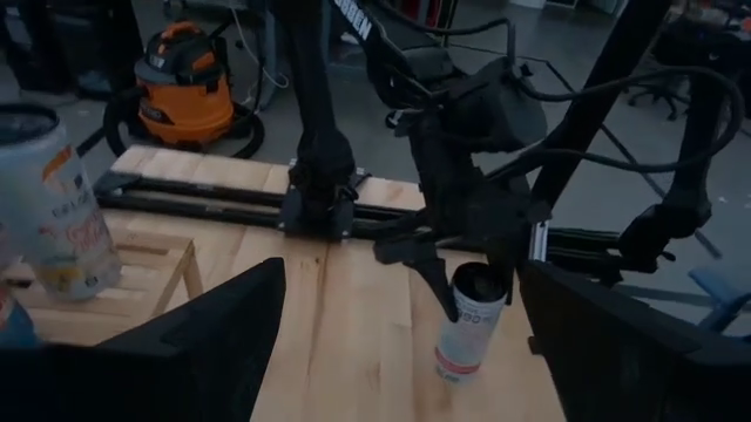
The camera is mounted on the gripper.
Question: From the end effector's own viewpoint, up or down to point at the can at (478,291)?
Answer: down

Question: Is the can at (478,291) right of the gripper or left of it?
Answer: right

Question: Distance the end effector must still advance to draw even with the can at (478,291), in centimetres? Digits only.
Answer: 23.9

